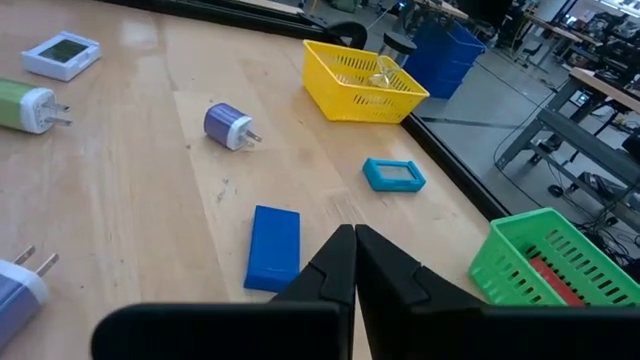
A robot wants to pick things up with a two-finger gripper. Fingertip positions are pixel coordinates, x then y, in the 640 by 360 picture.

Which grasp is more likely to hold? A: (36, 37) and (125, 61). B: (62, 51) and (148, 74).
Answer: A

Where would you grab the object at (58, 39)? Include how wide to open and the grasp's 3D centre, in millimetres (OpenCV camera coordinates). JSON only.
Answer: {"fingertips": [[25, 44], [109, 73]], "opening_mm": 77, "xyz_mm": [-246, -118, 311]}

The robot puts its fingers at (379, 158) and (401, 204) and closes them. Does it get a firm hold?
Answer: Yes

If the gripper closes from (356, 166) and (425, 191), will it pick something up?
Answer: Yes

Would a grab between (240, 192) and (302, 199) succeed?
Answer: No

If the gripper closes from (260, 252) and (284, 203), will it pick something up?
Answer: No

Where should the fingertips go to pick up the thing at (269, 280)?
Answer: [[232, 244], [309, 256]]

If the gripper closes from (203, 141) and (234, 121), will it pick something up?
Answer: Yes

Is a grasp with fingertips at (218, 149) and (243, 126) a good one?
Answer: Yes

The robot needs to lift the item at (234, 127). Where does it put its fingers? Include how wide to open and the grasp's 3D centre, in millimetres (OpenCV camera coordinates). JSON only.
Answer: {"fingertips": [[191, 119], [273, 153]], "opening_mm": 83, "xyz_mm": [-85, -42, 307]}

